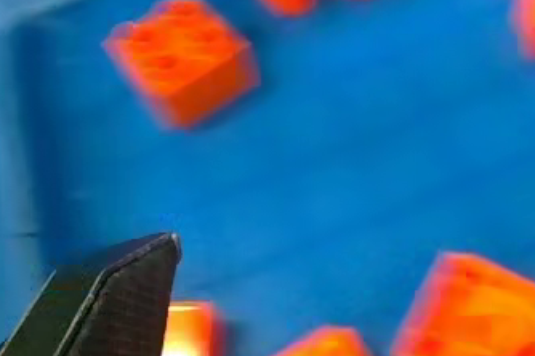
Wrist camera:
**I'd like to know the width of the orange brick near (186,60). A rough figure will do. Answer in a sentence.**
The real-world width of the orange brick near (186,60) is close to 3 cm.

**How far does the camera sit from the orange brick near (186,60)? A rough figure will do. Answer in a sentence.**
From the lens, the orange brick near (186,60) is about 20 cm away.

